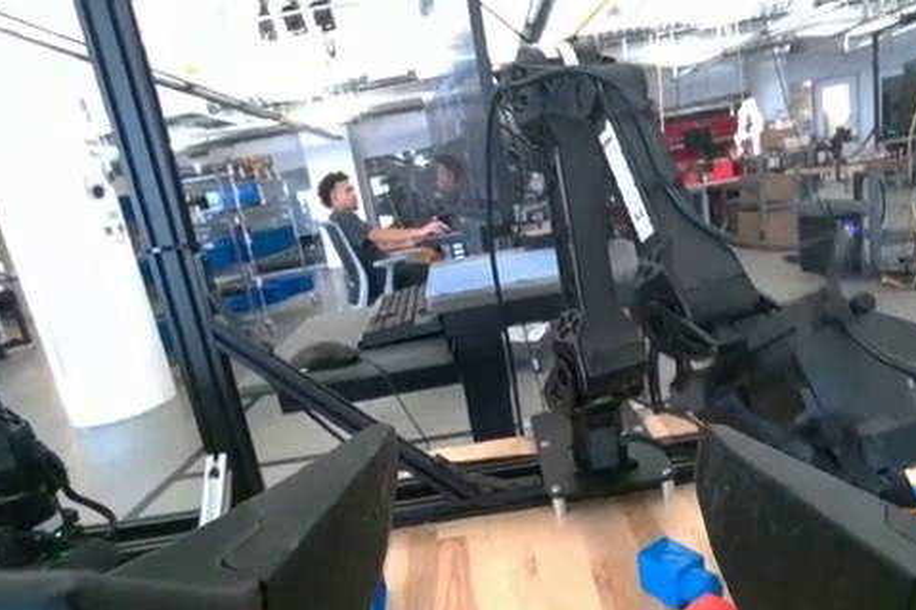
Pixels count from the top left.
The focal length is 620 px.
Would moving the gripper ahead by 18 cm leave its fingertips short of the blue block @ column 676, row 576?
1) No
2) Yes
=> 2
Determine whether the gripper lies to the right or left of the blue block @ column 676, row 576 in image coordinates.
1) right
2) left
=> 2
